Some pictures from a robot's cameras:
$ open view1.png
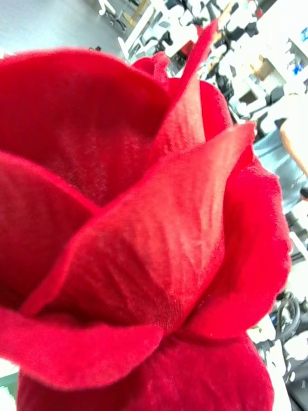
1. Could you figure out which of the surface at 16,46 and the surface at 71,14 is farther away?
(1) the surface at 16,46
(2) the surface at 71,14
(2) the surface at 71,14
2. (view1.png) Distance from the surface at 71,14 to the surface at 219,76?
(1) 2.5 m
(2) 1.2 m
(1) 2.5 m
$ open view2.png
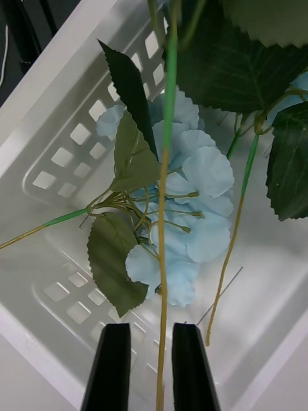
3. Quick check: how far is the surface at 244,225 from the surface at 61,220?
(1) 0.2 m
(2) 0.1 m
(1) 0.2 m
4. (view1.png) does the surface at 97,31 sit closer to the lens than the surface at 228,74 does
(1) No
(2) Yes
(1) No
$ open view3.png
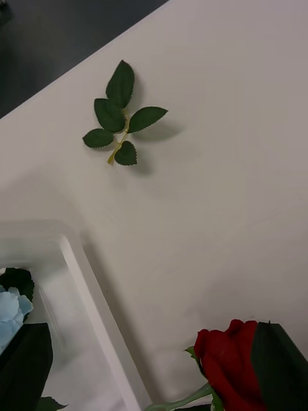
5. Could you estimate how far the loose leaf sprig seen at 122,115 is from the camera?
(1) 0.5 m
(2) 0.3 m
(2) 0.3 m
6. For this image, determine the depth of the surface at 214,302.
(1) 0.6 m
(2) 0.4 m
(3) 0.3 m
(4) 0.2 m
(3) 0.3 m
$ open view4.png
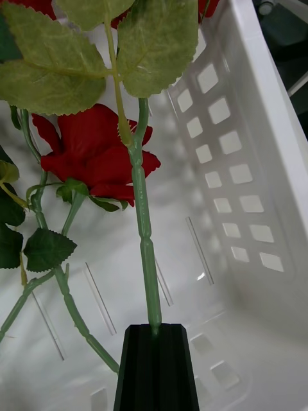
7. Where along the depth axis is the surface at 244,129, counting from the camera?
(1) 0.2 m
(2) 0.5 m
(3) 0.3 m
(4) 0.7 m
(1) 0.2 m
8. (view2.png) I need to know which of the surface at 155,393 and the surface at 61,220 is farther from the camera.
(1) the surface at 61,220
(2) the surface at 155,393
(1) the surface at 61,220
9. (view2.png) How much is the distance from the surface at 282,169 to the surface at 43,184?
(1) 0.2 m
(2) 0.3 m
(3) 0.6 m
(1) 0.2 m
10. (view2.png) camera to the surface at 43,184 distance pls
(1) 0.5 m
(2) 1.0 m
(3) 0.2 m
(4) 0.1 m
(3) 0.2 m
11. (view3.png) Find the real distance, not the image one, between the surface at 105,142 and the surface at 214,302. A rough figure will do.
0.2 m
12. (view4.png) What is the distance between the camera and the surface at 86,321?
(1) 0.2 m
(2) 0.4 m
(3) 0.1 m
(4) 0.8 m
(1) 0.2 m
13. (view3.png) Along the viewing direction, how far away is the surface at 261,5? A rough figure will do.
0.3 m
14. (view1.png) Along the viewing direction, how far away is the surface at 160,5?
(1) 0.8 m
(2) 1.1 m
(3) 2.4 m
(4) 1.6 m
(3) 2.4 m
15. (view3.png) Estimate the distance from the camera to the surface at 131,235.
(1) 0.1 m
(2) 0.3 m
(2) 0.3 m
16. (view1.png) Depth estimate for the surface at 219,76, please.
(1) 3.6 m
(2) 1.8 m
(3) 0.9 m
(2) 1.8 m
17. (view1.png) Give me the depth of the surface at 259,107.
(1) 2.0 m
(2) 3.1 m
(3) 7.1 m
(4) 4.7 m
(1) 2.0 m
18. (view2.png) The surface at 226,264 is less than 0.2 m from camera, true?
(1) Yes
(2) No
(2) No
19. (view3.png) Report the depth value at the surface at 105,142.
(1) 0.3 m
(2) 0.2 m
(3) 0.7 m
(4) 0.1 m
(1) 0.3 m
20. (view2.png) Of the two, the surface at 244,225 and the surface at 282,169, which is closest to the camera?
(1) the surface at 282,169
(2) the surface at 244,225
(1) the surface at 282,169
